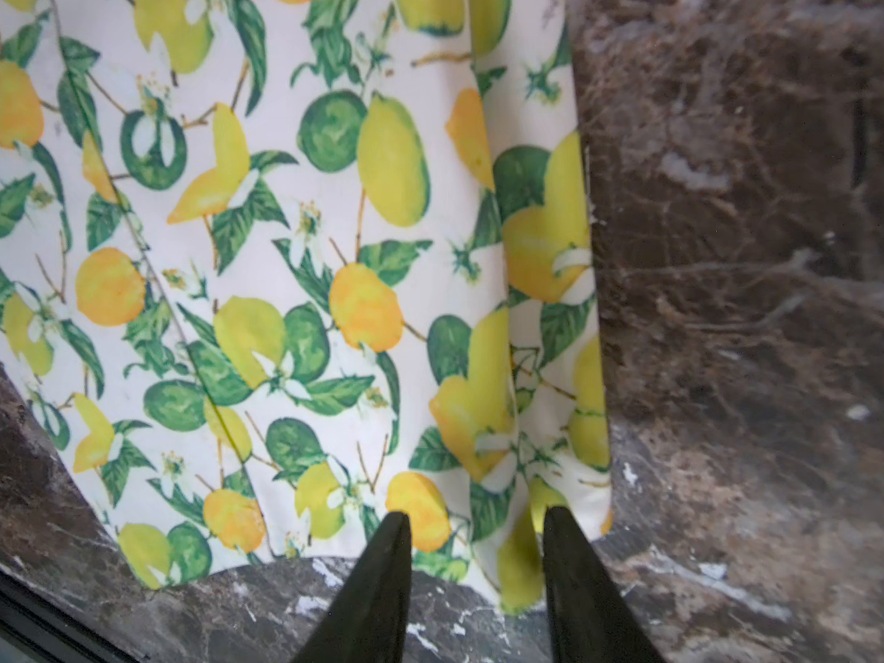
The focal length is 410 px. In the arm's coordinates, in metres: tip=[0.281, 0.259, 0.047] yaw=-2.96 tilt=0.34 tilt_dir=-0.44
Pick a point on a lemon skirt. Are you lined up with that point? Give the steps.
Lemon skirt: pixel (243, 187)
Spot straight below the gripper: (479, 517)
Gap right in the picture: about -0.070 m
Gap up in the picture: about 0.072 m
Picture right, in the arm's axes = (cos(yaw), sin(yaw)) = (cos(-2.96), sin(-2.96)) = (-0.984, -0.181)
Picture up, in the arm's axes = (-sin(yaw), cos(yaw)) = (0.181, -0.984)
Move = gap right * picture right + gap up * picture up = -0.070 * (-0.984, -0.181) + 0.072 * (0.181, -0.984) = (0.082, -0.058) m
New position = tip + move = (0.281, 0.259) + (0.082, -0.058) = (0.363, 0.201) m
Distance to move = sqrt(0.082^2 + (-0.058)^2) = 0.100 m
Lined up (within 0.02 m)? 0.100 >= 0.02, so no
